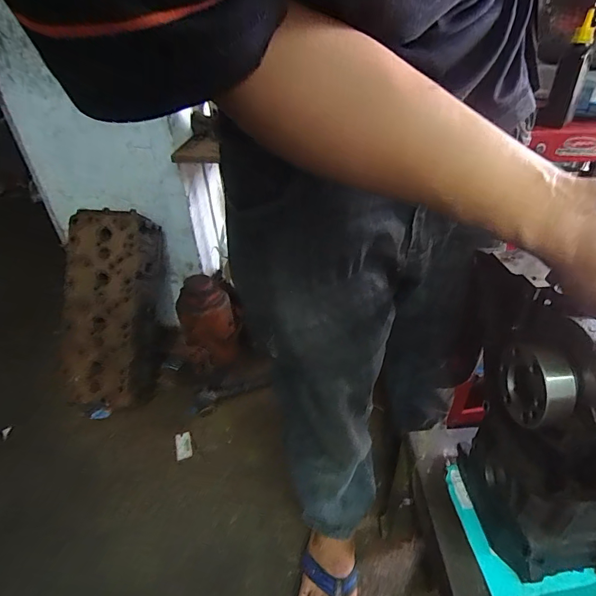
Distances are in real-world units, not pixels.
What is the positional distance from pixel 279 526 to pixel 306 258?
2.157 feet

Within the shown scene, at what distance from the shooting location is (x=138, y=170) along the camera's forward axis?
1099 mm

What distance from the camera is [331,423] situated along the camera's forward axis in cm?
47.9

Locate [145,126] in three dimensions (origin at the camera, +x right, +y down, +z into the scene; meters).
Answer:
(-0.359, -0.405, 1.042)

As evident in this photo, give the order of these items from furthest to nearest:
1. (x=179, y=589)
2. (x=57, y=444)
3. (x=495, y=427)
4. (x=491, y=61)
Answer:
(x=57, y=444) > (x=179, y=589) > (x=495, y=427) > (x=491, y=61)

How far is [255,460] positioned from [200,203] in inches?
30.44

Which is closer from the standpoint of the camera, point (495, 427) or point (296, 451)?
point (495, 427)

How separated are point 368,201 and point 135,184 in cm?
90.1

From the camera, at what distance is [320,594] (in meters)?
0.647

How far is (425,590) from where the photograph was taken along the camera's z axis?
65.5 centimetres

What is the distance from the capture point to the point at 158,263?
1.161 metres

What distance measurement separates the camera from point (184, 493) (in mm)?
868

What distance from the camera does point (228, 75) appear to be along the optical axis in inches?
8.85

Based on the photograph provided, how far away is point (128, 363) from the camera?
1.047 metres

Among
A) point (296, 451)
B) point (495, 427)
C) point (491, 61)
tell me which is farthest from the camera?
point (296, 451)

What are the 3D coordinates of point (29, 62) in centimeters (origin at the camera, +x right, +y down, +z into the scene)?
(-61.0, -53.5, 104.3)

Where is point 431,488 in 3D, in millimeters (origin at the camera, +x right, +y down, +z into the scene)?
(189, 269, 512)

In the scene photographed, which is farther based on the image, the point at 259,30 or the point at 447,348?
the point at 447,348

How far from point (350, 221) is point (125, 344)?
85.1cm

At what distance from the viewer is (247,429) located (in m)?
0.974

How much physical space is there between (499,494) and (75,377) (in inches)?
38.96

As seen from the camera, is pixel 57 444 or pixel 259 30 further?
pixel 57 444

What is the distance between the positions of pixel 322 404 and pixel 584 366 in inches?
10.90
